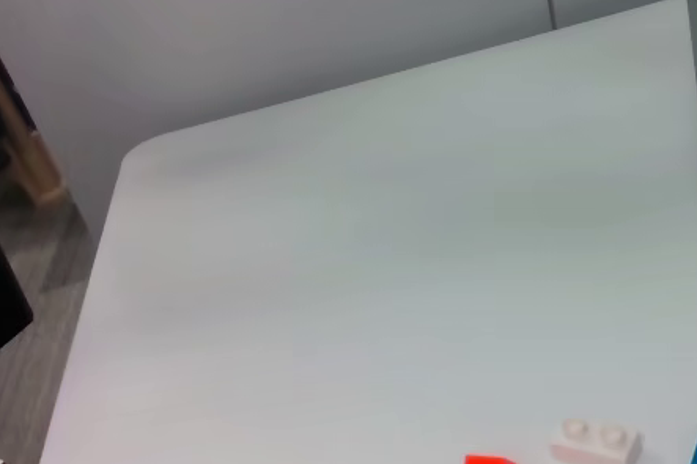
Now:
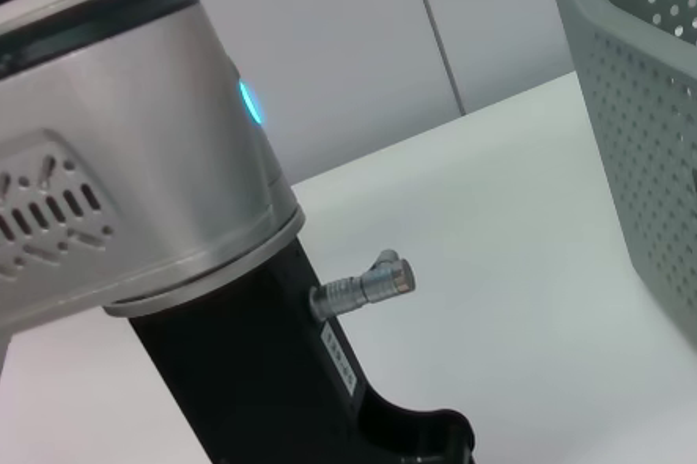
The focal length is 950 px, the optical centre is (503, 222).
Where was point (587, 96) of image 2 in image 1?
[693, 13]
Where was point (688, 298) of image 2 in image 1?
out of view
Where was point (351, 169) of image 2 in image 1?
[444, 66]
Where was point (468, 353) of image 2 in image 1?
[544, 241]
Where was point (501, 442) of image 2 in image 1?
[569, 320]
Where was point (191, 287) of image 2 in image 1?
moved
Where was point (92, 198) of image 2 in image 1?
moved
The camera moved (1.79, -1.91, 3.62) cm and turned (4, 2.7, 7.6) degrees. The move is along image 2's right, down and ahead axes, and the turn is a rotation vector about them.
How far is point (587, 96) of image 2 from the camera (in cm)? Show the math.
Same point in image 1: (693, 13)
Lens distortion: small
With the camera's turn undone = (693, 13) rotated by (-4, -2.7, -7.6) degrees = (620, 63)
Shift in x = 620 - 587 = 33 px
Pixels from centre = 620 - 503 = 117 px
Depth = (focal length · move right - pixels from centre · move ahead) / shift = (950 · 1.79 - 117 · 3.62) / 33 = (1700.5 - 423.54) / 33 = 1276.96 / 33 = 38.7 cm
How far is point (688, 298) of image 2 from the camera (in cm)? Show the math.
Same point in image 1: out of view, so can't triangulate
Depth ≈ 36.8 cm
